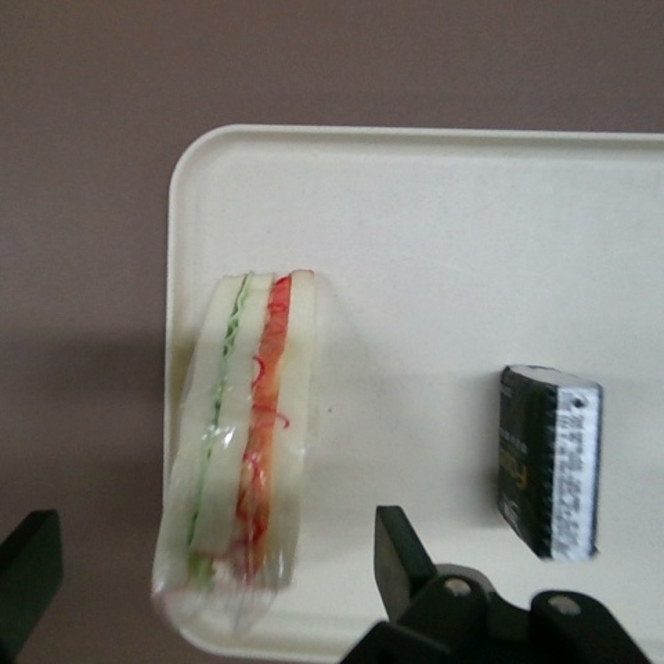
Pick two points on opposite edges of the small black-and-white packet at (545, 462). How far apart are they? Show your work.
Physical span: about 4.6 cm
Edges: (498, 461), (599, 465)
Span in the image = sqrt((599 - 498)^2 + (465 - 461)^2) = 101 px
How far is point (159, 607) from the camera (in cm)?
29.1
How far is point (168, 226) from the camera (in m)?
0.274
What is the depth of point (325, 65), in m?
0.262
